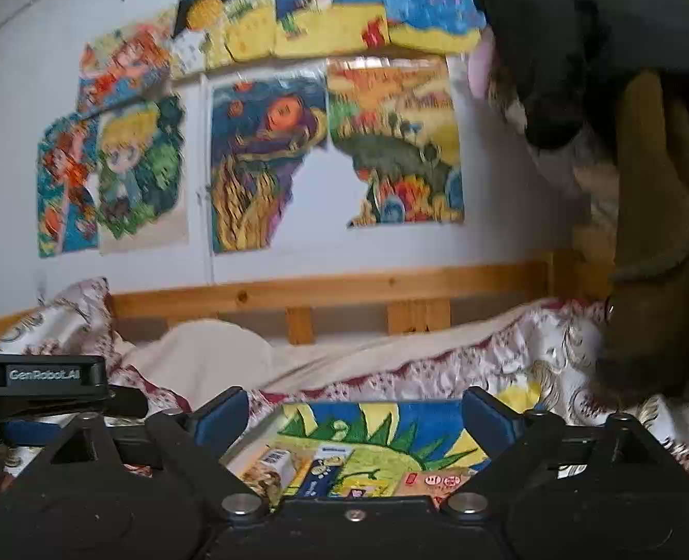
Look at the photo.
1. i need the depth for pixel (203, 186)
775 mm
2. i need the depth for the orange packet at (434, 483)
317 mm
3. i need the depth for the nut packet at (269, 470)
376 mm
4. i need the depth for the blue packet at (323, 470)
391 mm
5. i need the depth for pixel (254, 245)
782 mm
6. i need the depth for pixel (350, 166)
755 mm
